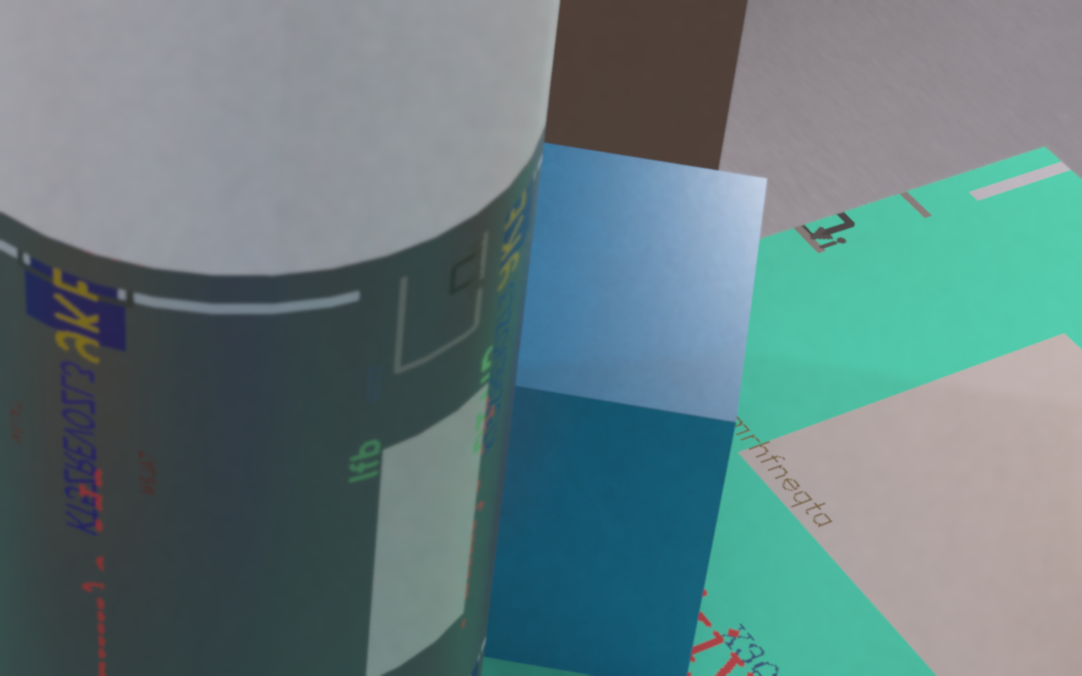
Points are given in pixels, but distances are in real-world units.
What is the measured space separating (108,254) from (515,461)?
14.1 centimetres

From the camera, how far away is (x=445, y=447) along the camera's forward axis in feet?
1.087

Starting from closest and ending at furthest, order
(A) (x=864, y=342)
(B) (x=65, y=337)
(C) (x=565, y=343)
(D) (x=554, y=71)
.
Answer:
(B) (x=65, y=337)
(C) (x=565, y=343)
(A) (x=864, y=342)
(D) (x=554, y=71)

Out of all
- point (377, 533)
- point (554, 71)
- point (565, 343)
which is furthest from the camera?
point (554, 71)

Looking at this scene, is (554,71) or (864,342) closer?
(864,342)

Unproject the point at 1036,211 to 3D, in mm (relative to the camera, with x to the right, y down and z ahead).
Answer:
(105, -27, 567)

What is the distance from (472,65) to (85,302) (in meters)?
0.052

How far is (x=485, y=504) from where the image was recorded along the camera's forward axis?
1.155ft

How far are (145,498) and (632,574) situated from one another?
13.7 centimetres

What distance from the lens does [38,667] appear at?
349mm

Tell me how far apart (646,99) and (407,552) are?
14.58 inches

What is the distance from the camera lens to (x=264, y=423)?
0.312 meters

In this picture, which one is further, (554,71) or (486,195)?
(554,71)

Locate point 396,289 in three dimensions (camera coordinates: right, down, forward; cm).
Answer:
(-1.6, -0.6, 30.6)

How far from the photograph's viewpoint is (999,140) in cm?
210.7

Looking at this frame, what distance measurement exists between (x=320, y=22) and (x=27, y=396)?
2.70 inches

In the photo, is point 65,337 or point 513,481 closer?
point 65,337

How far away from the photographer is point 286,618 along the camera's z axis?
335mm

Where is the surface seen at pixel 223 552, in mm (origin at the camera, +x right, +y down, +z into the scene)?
(-38, 26, 325)

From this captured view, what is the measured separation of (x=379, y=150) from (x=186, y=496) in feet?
0.178

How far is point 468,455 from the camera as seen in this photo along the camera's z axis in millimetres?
338

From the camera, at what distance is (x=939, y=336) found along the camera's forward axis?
1.749 ft

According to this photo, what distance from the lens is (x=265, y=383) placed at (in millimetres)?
307
